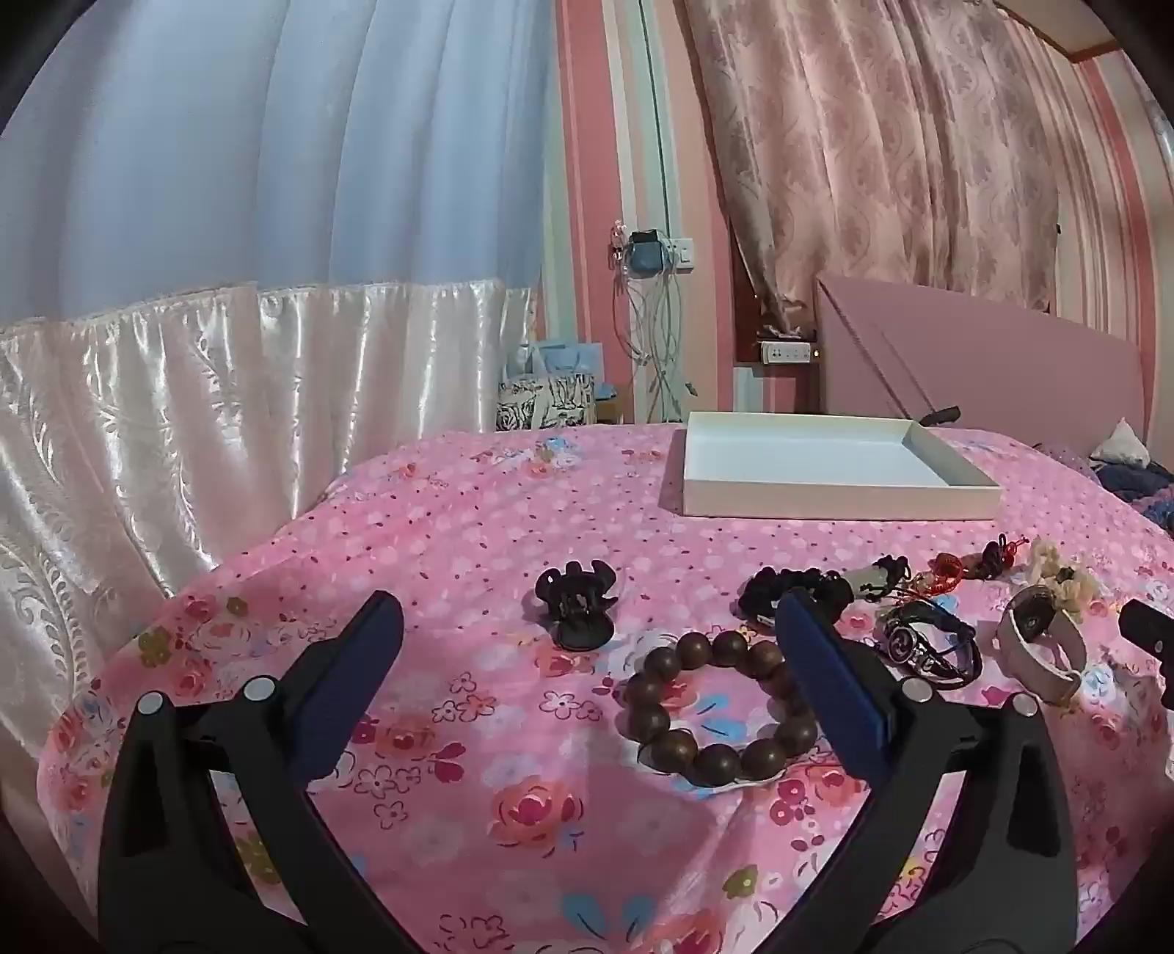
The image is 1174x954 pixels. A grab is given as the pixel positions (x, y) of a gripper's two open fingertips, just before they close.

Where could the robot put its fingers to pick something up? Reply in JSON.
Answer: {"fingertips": [[519, 615], [636, 606]]}

